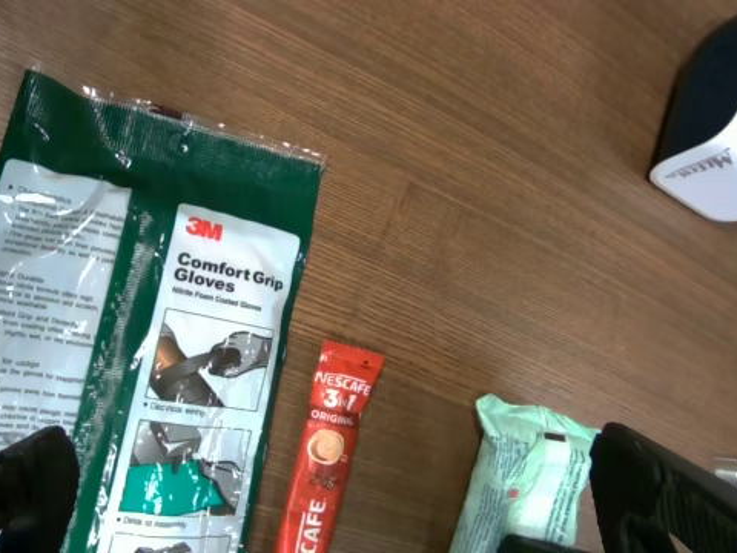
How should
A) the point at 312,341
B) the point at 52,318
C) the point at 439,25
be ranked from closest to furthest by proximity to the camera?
1. the point at 52,318
2. the point at 312,341
3. the point at 439,25

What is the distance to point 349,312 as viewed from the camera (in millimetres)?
259

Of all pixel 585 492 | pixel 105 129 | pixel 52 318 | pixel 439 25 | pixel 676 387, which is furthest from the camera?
pixel 676 387

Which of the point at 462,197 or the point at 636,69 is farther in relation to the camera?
the point at 636,69

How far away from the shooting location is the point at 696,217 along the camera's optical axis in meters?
0.366

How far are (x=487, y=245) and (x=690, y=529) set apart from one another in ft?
0.764

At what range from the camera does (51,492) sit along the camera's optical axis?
8.2 centimetres

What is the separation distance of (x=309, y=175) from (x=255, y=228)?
4.2 cm

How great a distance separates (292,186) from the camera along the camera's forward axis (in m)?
0.248

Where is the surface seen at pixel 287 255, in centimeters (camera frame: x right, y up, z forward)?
(-3.9, 1.0, 23.9)

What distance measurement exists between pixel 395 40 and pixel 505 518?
0.261 meters

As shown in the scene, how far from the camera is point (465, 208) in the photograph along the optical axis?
0.290 metres

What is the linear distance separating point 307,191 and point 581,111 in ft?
0.640

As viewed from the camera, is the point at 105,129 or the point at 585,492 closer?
the point at 105,129

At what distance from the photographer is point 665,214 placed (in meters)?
0.354

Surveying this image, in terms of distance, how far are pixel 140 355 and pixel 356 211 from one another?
127mm

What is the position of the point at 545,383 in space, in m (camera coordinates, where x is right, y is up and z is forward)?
(0.107, -0.065, 0.307)

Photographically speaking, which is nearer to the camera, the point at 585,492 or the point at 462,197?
the point at 462,197

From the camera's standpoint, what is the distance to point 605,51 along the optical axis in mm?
340

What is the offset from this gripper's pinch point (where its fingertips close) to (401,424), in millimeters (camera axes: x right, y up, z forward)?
(24, -45, 173)

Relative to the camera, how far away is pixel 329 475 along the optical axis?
0.238 m

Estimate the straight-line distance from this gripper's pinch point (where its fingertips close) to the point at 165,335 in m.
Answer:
0.138

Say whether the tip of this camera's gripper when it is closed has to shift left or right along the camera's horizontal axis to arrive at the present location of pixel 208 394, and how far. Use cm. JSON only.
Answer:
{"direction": "left", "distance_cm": 6.4}

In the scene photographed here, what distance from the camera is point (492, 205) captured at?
0.977 feet

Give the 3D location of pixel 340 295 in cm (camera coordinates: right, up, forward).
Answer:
(-1.5, -1.0, 25.8)

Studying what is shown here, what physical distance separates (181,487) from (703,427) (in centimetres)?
34.9

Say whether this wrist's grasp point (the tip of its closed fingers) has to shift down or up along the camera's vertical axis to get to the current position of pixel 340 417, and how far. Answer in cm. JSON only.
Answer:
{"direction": "down", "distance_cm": 3.4}
